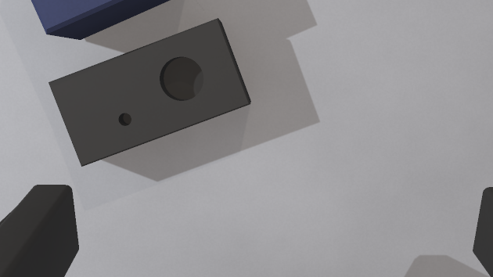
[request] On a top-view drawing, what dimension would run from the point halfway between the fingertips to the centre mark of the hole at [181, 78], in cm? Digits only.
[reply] 4.7
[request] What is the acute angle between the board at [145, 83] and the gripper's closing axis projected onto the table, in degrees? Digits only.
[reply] 21
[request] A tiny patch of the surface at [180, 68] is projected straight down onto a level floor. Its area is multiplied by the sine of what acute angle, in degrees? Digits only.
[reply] 90
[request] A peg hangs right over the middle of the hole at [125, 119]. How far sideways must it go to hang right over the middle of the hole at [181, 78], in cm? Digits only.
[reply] 2.5
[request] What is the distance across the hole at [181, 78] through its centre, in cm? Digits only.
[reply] 1.5
